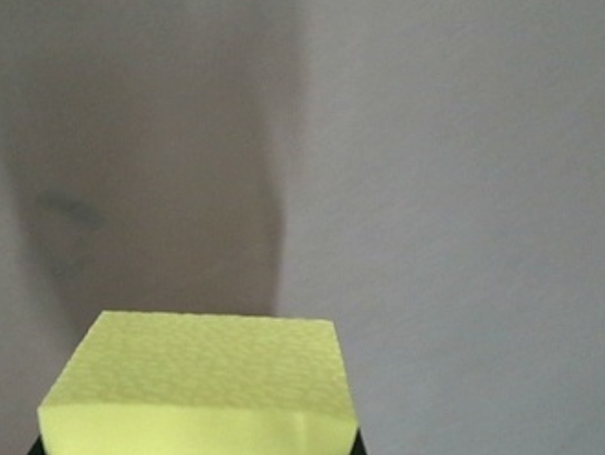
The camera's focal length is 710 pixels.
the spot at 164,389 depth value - 13.7 centimetres
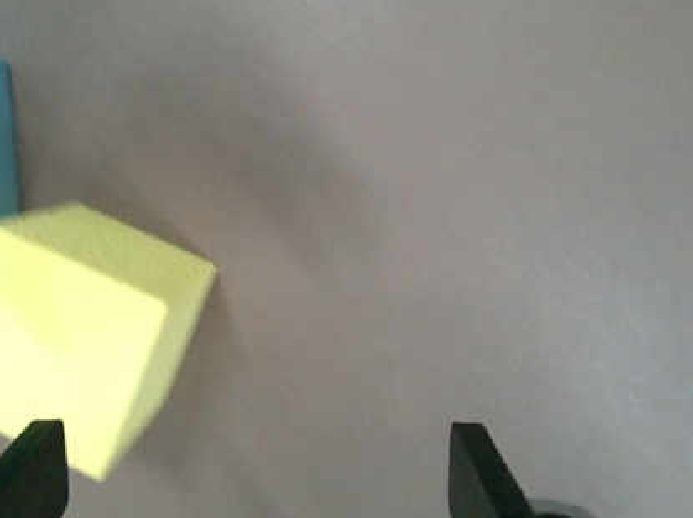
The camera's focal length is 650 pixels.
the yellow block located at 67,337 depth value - 18.8 centimetres
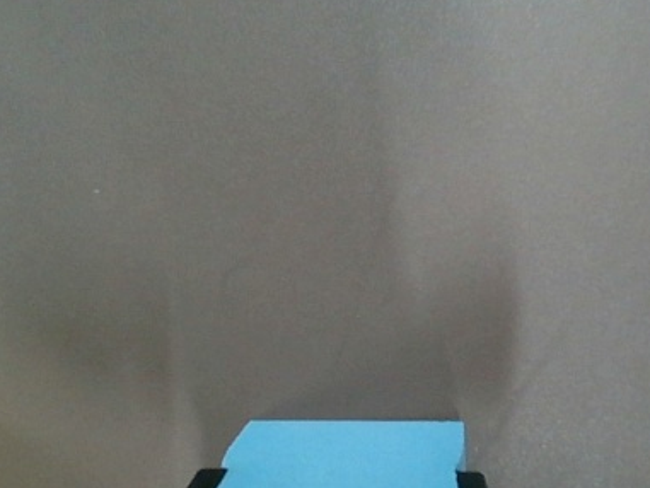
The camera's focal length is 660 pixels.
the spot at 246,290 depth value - 18.8 centimetres
